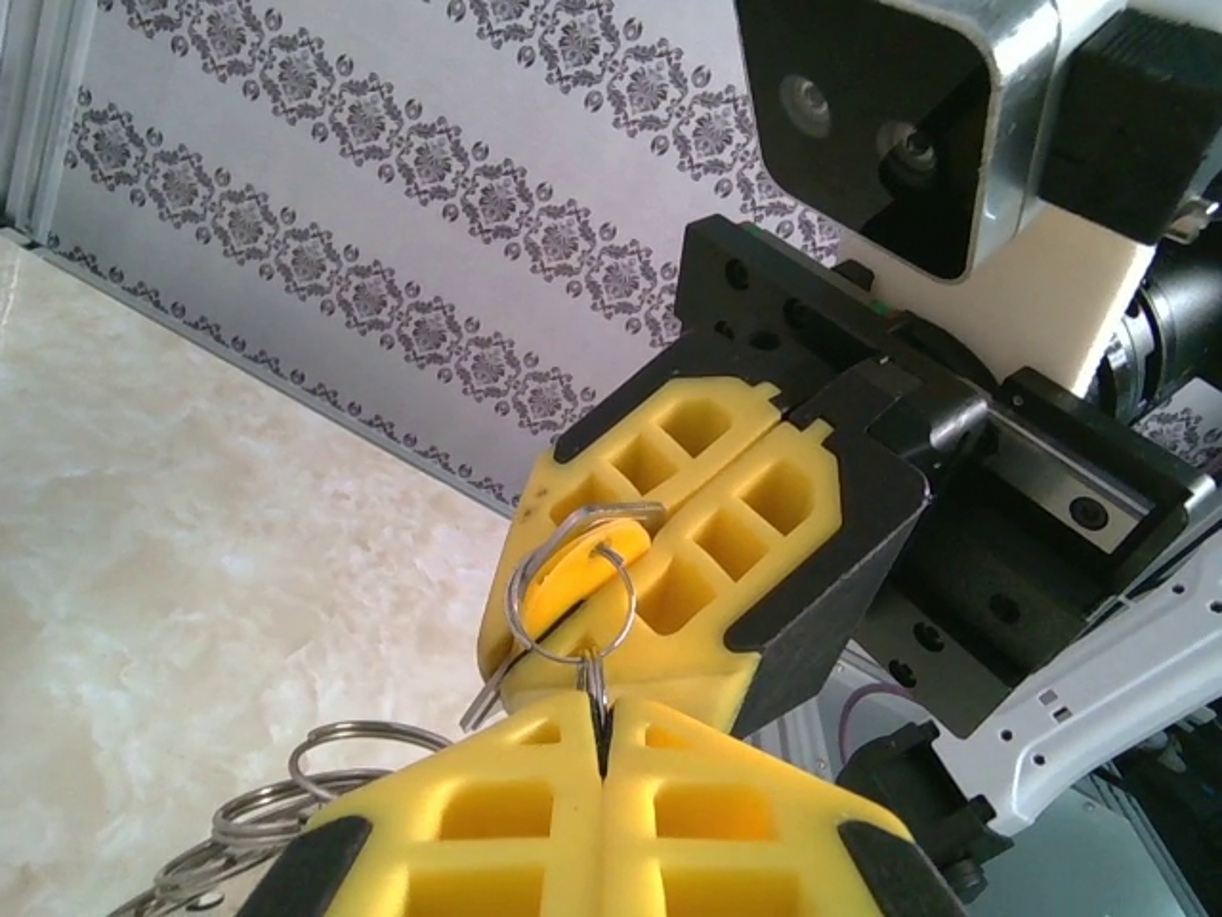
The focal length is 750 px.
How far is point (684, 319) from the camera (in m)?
0.168
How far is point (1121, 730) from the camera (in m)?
0.378
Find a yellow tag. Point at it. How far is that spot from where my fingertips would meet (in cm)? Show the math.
Where the fingertips would meet: at (604, 739), depth: about 9.4 cm
Yellow tag: at (575, 572), depth: about 11.1 cm
Forward = object depth - fingertip depth = 11.1 - 9.4 = 1.7 cm
Right of the fingertips: about -0.4 cm
Down from the fingertips: about -1.8 cm
Distance = sqrt(forward^2 + right^2 + down^2) = sqrt(1.7^2 + (-0.4)^2 + (-1.8)^2) = 2.5 cm
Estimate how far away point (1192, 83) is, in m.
0.077
